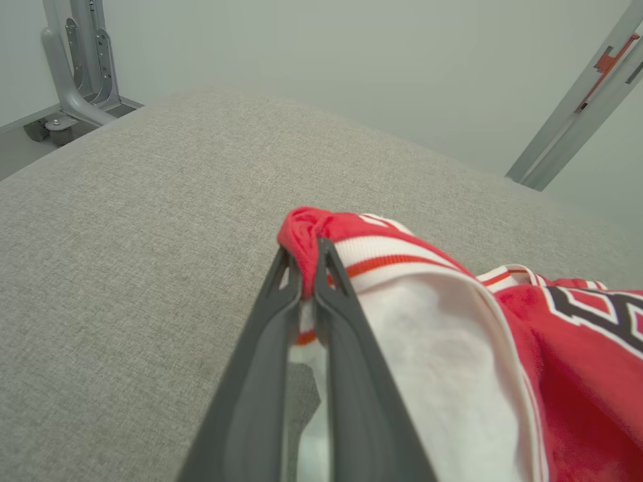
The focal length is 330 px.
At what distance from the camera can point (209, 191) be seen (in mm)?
238

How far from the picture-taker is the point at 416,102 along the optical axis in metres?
0.64

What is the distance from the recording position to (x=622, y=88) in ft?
1.75

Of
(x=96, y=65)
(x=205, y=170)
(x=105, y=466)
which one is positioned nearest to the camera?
(x=105, y=466)

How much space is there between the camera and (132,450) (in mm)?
131

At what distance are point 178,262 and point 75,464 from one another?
10.5 cm

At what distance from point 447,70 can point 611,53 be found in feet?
0.79

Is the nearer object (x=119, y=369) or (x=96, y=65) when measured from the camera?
(x=119, y=369)

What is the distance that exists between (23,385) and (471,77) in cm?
70.6

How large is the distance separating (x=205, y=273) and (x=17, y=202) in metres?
0.14

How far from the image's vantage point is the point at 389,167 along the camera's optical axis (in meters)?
0.32

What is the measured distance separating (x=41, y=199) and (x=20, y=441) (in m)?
0.15

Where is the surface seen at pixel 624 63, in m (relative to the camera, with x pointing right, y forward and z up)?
(0.477, 0.514, 0.280)

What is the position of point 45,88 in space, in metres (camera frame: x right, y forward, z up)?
(-0.616, 0.661, 0.344)

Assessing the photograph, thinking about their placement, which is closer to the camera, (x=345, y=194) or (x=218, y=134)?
(x=345, y=194)

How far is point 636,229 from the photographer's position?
0.66 m

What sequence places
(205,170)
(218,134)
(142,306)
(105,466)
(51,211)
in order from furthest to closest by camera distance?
(218,134) → (205,170) → (51,211) → (142,306) → (105,466)

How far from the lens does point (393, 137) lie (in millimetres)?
377

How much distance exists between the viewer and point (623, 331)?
0.438 ft

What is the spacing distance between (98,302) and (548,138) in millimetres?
739

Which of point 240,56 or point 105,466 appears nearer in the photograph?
point 105,466

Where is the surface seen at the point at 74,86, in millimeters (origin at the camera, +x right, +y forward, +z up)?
(-580, 703, 365)

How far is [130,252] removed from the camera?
188mm
